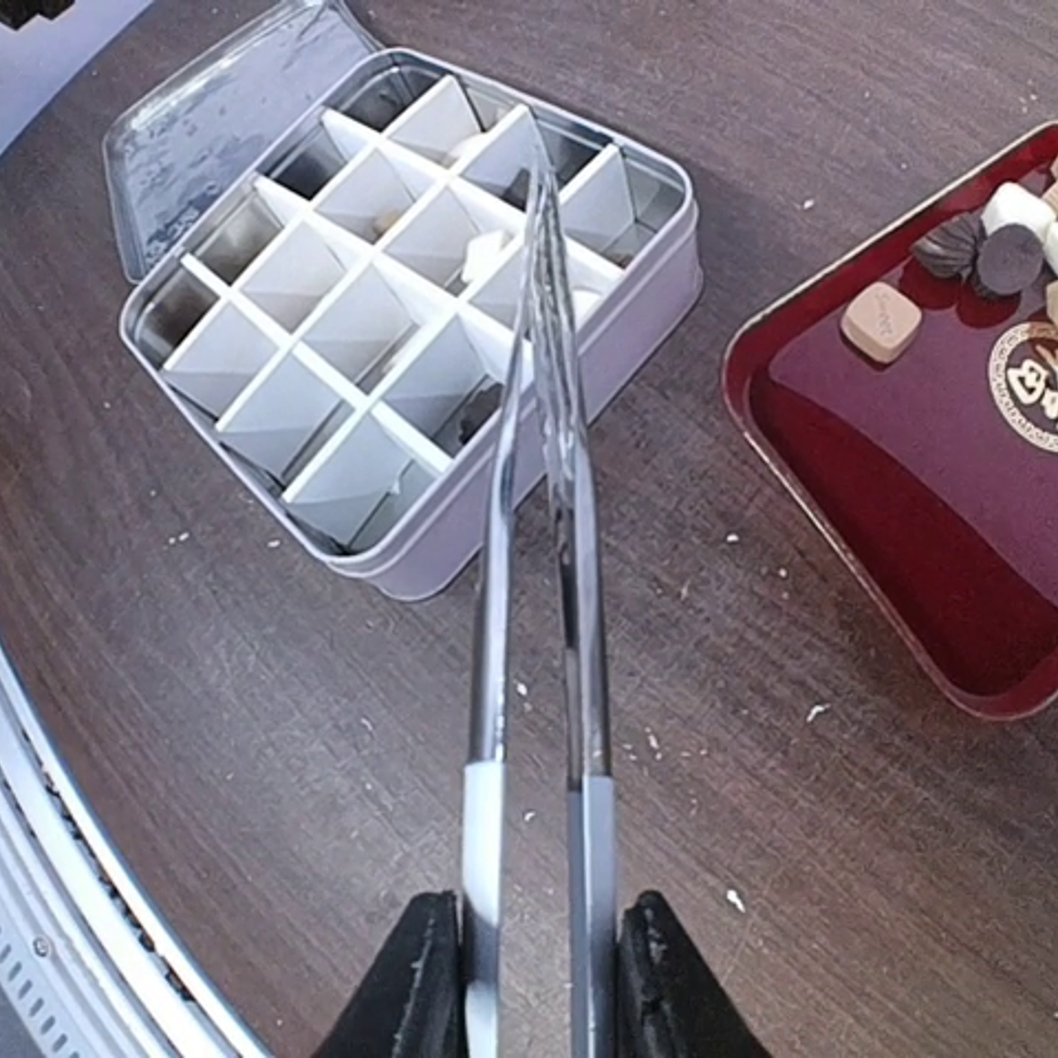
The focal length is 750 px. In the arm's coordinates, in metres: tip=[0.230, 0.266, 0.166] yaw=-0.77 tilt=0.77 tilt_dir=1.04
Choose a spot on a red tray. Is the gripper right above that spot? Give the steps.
Red tray: pixel (913, 508)
Where the gripper would land: (537, 922)
Offset right in the image: about 0.103 m
Offset up in the image: about 0.102 m
Image right, in the arm's axes = (cos(yaw), sin(yaw)) = (cos(-0.77), sin(-0.77)) = (0.718, -0.696)
Image up, in the arm's axes = (-sin(yaw), cos(yaw)) = (0.696, 0.718)
Move = offset right * image right + offset up * image up = 0.103 * (0.718, -0.696) + 0.102 * (0.696, 0.718) = (0.145, 0.002) m
Goal = tip + move = (0.230, 0.266) + (0.145, 0.002) = (0.375, 0.268) m
Distance to move = sqrt(0.145^2 + 0.002^2) = 0.145 m
Lined up (within 0.02 m)? 0.145 >= 0.02, so no
